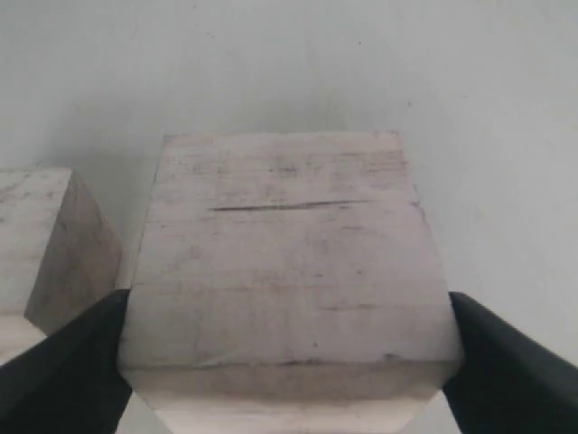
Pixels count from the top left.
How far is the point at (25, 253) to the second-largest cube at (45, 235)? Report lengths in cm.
0.8 centimetres
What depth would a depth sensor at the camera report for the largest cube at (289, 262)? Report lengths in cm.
11.0 centimetres
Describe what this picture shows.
A pale, pinkish wooden block sits between two dark gripper fingers above a plain light grey surface, with part of another similar block at the left edge.
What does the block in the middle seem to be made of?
Wood
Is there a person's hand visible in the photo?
No, there isn't
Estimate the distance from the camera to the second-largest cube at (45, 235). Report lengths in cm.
14.6 centimetres
